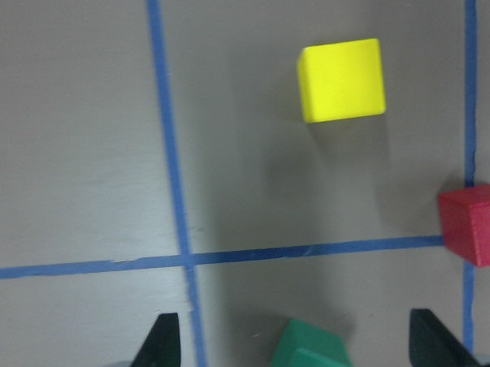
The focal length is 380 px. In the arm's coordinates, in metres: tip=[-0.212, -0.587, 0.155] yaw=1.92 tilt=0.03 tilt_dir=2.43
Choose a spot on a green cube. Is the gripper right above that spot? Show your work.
Green cube: pixel (310, 352)
Going straight down, the gripper lands at: (273, 234)
Gap right in the picture ≈ 0.024 m
Gap up in the picture ≈ -0.081 m
Picture right, in the arm's axes = (cos(yaw), sin(yaw)) = (cos(1.92), sin(1.92)) = (-0.342, 0.940)
Picture up, in the arm's axes = (-sin(yaw), cos(yaw)) = (-0.940, -0.342)
Move = gap right × picture right + gap up × picture up = 0.024 × (-0.342, 0.940) + (-0.081) × (-0.940, -0.342) = (0.068, 0.050) m
New position = tip + move = (-0.212, -0.587) + (0.068, 0.050) = (-0.144, -0.537) m
Distance to move = √(0.068² + 0.050²) = 0.084 m
Lined up (within 0.02 m)? 0.084 ≥ 0.02, so no
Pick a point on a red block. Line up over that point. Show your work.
Red block: pixel (479, 215)
Going straight down, the gripper lands at: (273, 234)
Gap right in the picture ≈ 0.145 m
Gap up in the picture ≈ 0.022 m
Picture right, in the arm's axes = (cos(yaw), sin(yaw)) = (cos(1.92), sin(1.92)) = (-0.342, 0.940)
Picture up, in the arm's axes = (-sin(yaw), cos(yaw)) = (-0.940, -0.342)
Move = gap right × picture right + gap up × picture up = 0.145 × (-0.342, 0.940) + 0.022 × (-0.940, -0.342) = (-0.070, 0.129) m
New position = tip + move = (-0.212, -0.587) + (-0.070, 0.129) = (-0.282, -0.458) m
Distance to move = √((-0.070)² + 0.129²) = 0.147 m
Lined up before moving (within 0.02 m)? 0.147 ≥ 0.02, so no
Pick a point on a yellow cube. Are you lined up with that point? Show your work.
Yellow cube: pixel (340, 75)
Going straight down, the gripper lands at: (273, 234)
Gap right in the picture ≈ 0.043 m
Gap up in the picture ≈ 0.119 m
Picture right, in the arm's axes = (cos(yaw), sin(yaw)) = (cos(1.92), sin(1.92)) = (-0.342, 0.940)
Picture up, in the arm's axes = (-sin(yaw), cos(yaw)) = (-0.940, -0.342)
Move = gap right × picture right + gap up × picture up = 0.043 × (-0.342, 0.940) + 0.119 × (-0.940, -0.342) = (-0.127, 0.000) m
New position = tip + move = (-0.212, -0.587) + (-0.127, 0.000) = (-0.339, -0.587) m
Distance to move = √((-0.127)² + 0.000²) = 0.127 m
Lined up (within 0.02 m)? 0.127 ≥ 0.02, so no
